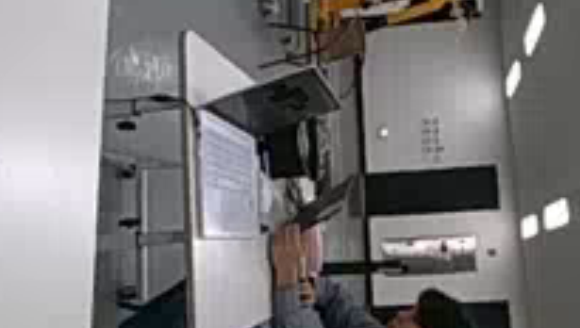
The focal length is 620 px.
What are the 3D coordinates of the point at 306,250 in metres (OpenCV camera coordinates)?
(0.052, 0.245, 1.768)

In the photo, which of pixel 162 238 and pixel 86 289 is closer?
pixel 86 289

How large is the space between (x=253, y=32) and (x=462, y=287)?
4556 mm

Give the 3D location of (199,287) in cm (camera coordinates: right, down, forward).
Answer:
(-15.7, 21.7, 111.1)

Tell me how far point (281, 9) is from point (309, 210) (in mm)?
3587

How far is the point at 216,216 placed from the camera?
120.0 cm

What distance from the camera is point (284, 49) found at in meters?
5.07

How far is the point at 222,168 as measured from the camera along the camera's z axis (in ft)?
4.11

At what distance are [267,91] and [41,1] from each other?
2.270 ft

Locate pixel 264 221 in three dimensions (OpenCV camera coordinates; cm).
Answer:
(-5.9, 14.1, 151.7)

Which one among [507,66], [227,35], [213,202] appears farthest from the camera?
[507,66]

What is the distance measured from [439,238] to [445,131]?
1.29m

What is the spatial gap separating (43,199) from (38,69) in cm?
10.6

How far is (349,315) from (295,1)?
3914 mm

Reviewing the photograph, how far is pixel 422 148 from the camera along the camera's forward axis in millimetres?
7219

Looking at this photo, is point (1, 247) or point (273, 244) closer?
point (1, 247)

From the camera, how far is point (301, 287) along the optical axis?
5.606 ft

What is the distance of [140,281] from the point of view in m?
2.28

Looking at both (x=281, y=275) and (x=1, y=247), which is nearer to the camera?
(x=1, y=247)

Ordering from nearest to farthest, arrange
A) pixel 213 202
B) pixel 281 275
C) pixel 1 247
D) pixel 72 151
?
pixel 1 247, pixel 72 151, pixel 213 202, pixel 281 275

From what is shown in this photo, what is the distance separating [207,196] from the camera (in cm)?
116.2

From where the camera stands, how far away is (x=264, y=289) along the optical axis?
1.50 m

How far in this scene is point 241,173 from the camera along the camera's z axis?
137.3 cm
